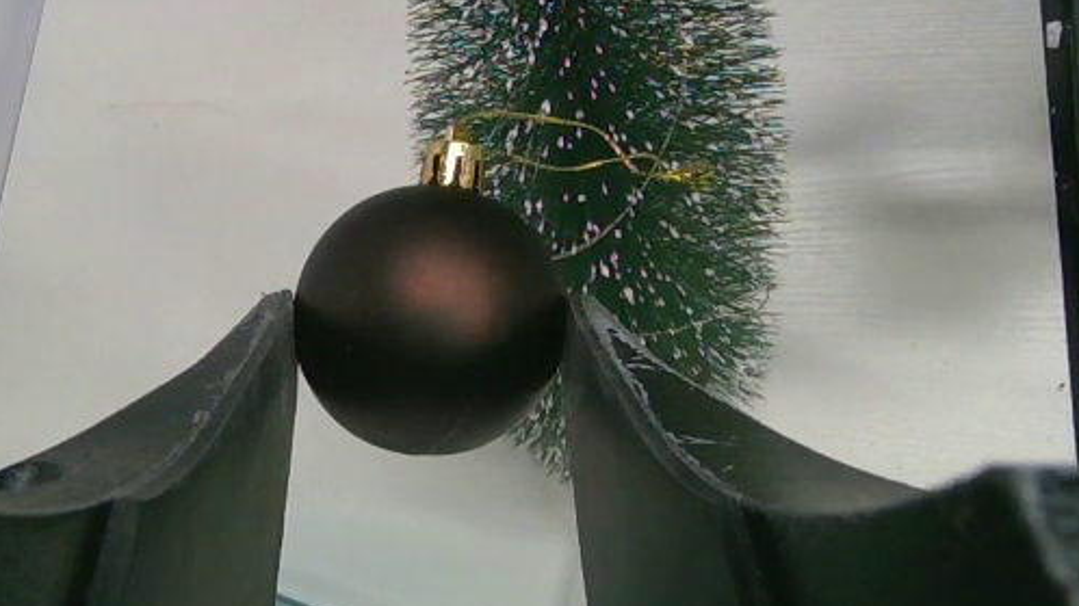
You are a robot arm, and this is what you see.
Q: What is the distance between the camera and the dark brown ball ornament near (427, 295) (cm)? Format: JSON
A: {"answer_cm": 13.2}
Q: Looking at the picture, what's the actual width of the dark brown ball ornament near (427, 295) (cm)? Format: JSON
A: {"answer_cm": 4.5}
